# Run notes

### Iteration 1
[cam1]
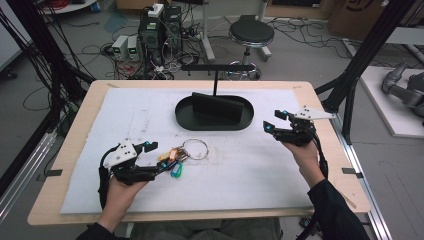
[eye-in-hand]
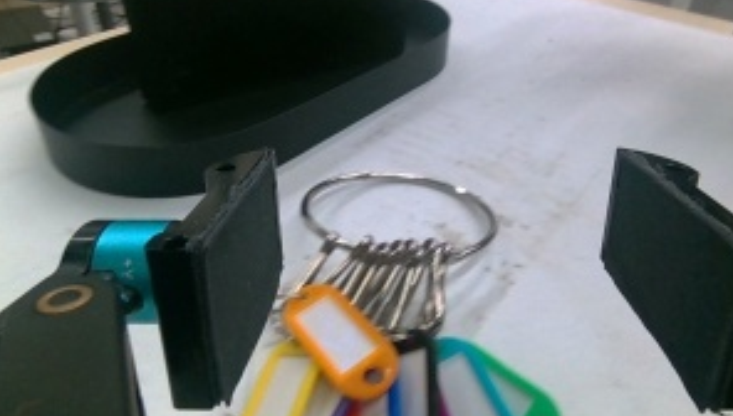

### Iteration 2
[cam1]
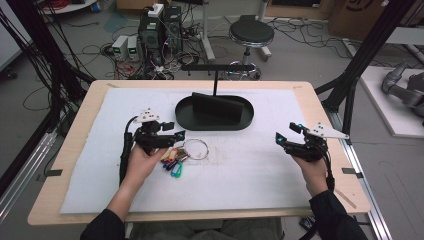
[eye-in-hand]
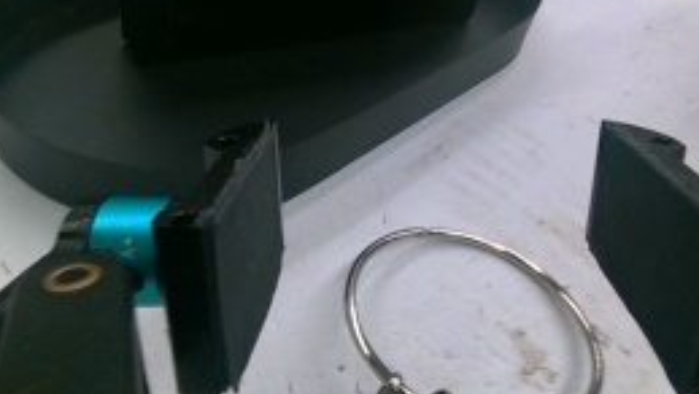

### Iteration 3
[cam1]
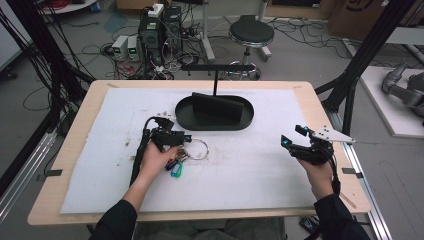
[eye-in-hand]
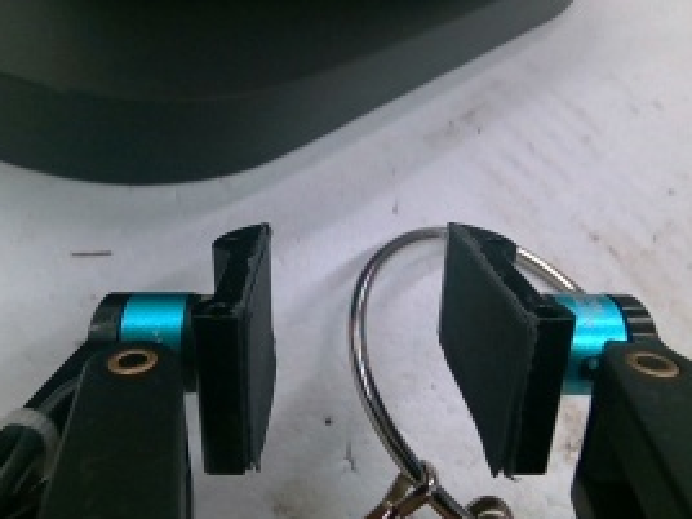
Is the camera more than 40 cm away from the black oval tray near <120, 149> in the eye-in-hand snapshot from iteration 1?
No.

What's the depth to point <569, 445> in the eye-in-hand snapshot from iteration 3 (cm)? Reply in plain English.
The distance from the camera to point <569, 445> in the eye-in-hand snapshot from iteration 3 is 13.1 cm.

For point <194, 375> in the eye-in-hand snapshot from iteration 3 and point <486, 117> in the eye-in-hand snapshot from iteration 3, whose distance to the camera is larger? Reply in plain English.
As for point <194, 375> in the eye-in-hand snapshot from iteration 3 and point <486, 117> in the eye-in-hand snapshot from iteration 3, the farther away is point <486, 117> in the eye-in-hand snapshot from iteration 3.

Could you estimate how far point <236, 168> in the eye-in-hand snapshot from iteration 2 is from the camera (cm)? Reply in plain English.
From the lens, point <236, 168> in the eye-in-hand snapshot from iteration 2 is about 9.0 cm away.

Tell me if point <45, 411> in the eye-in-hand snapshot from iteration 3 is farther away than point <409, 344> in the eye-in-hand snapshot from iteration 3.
No.

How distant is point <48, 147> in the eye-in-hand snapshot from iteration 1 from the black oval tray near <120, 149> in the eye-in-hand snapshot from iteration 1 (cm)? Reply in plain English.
Point <48, 147> in the eye-in-hand snapshot from iteration 1 lies at a distance from the black oval tray near <120, 149> in the eye-in-hand snapshot from iteration 1 of about 5.3 cm.

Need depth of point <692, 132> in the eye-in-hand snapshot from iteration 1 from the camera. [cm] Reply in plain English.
From where the picture was taken, point <692, 132> in the eye-in-hand snapshot from iteration 1 is about 32.9 cm away.

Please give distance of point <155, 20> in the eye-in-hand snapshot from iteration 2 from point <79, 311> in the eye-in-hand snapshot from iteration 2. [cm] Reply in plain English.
distance from point <155, 20> in the eye-in-hand snapshot from iteration 2 to point <79, 311> in the eye-in-hand snapshot from iteration 2 is roughly 20.2 cm

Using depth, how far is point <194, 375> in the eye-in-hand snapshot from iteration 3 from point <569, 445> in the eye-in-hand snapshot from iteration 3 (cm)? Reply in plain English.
The estimated distance from point <569, 445> in the eye-in-hand snapshot from iteration 3 to point <194, 375> in the eye-in-hand snapshot from iteration 3 is 9.5 cm.

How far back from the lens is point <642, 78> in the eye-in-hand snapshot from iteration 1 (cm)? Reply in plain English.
The scene depth at point <642, 78> in the eye-in-hand snapshot from iteration 1 is 39.2 cm.

